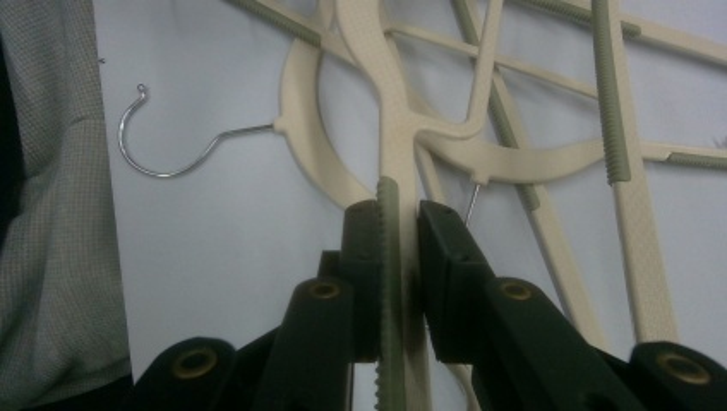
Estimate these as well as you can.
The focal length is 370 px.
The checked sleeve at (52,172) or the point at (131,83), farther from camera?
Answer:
the checked sleeve at (52,172)
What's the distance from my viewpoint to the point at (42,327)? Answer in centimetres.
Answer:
about 24.0 cm
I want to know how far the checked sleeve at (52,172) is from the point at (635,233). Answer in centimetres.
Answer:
about 32.0 cm
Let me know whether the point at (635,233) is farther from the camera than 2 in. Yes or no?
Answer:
yes
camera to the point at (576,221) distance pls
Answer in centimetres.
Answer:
about 20.1 cm
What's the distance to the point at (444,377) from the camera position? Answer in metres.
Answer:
about 0.177 m
